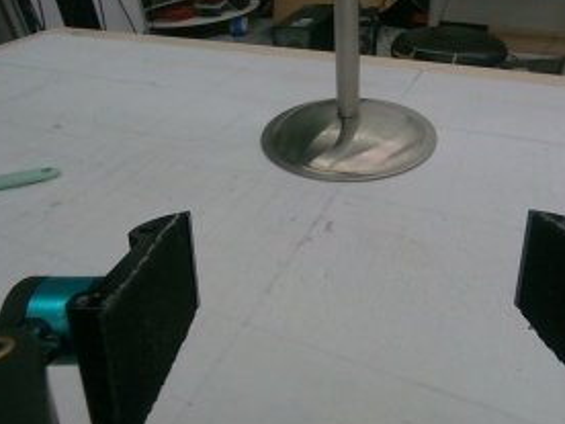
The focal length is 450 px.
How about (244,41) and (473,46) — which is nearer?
(473,46)

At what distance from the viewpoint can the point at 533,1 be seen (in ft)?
5.425

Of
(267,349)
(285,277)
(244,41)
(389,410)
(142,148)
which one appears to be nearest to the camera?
(389,410)

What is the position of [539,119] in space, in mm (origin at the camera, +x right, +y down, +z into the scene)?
(226, -81, 376)

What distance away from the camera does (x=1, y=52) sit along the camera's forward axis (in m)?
0.665

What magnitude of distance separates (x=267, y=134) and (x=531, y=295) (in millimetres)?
312

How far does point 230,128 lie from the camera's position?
0.409m

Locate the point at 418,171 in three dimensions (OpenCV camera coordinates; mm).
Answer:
(102, -31, 328)

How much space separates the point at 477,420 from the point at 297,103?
333mm

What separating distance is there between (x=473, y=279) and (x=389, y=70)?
0.321 meters

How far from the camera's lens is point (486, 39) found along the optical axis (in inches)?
45.87

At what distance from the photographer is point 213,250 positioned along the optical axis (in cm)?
27.8

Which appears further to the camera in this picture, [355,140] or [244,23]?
[244,23]

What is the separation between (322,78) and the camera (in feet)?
1.605

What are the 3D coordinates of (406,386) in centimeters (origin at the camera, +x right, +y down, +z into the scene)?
(5.6, 7.8, 19.4)

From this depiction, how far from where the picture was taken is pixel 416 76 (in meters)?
0.473

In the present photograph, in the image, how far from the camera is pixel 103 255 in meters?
0.284

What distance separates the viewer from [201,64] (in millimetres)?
556

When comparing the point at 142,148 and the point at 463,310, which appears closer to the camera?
the point at 463,310

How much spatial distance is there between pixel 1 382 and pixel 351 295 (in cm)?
19.8

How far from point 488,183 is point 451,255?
0.277 feet

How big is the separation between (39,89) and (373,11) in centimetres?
171.1

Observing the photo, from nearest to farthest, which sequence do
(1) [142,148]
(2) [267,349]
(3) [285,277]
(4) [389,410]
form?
(4) [389,410]
(2) [267,349]
(3) [285,277]
(1) [142,148]
